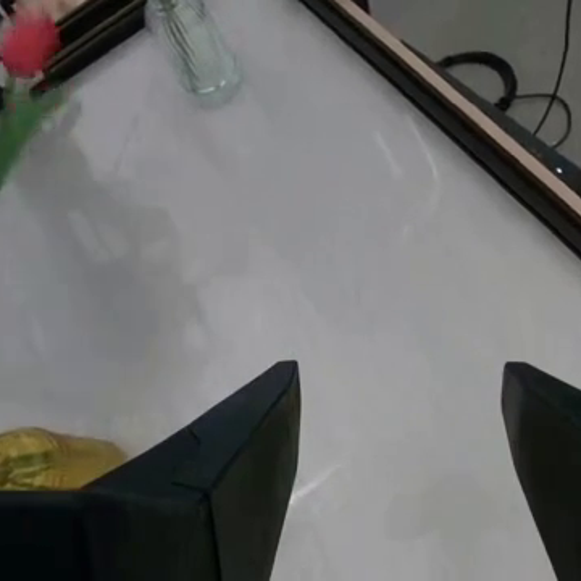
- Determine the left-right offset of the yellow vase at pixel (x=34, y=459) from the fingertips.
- Left by 0.227 m.
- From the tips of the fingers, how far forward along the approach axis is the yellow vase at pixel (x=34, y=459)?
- Approximately 0.193 m.
